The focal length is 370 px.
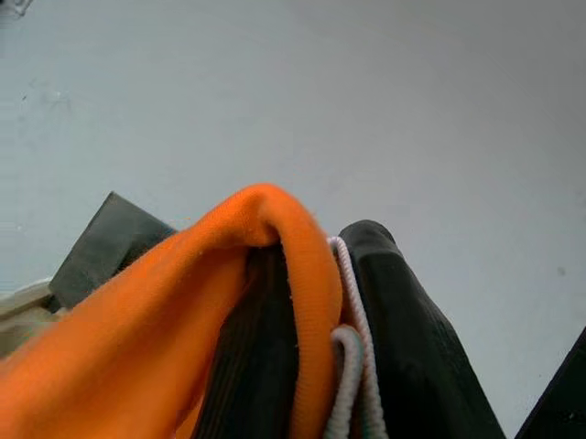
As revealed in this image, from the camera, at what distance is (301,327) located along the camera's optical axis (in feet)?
0.195

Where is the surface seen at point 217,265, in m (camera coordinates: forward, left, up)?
(0.077, 0.016, -0.011)

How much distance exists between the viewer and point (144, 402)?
7.6 centimetres

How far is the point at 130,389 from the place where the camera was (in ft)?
0.251

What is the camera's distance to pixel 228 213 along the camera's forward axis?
7.5 centimetres

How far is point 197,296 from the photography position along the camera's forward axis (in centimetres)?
7.7

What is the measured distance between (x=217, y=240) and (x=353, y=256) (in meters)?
0.027

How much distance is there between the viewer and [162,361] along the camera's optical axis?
0.254ft

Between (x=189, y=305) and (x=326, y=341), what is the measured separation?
1.28 inches

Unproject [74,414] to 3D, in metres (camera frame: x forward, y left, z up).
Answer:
(0.075, 0.044, -0.041)

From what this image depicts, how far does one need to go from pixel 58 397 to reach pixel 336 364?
0.186 ft

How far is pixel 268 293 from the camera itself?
6.3cm

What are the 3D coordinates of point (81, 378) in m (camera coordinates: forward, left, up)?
(0.074, 0.042, -0.033)

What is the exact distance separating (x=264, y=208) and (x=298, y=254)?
0.042 feet

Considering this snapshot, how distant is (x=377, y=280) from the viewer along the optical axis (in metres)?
0.065

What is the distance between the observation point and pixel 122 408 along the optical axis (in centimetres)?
7.6

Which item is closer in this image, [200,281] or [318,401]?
[318,401]
